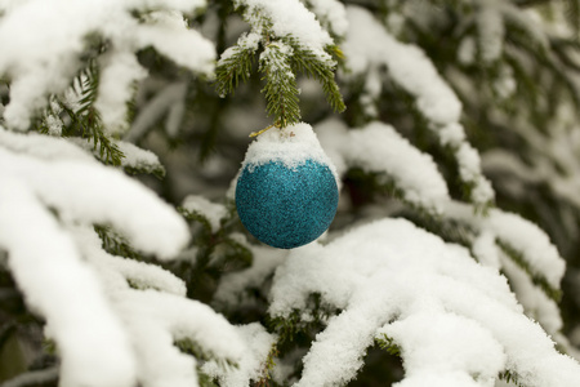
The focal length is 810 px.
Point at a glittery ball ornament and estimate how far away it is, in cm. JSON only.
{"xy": [286, 187], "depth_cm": 48.7}
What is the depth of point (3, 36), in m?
0.409
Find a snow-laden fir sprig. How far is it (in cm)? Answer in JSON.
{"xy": [420, 89], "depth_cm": 66.2}
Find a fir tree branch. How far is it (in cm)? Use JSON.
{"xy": [92, 116], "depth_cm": 45.3}
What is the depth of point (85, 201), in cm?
38.8
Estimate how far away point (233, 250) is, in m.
0.618
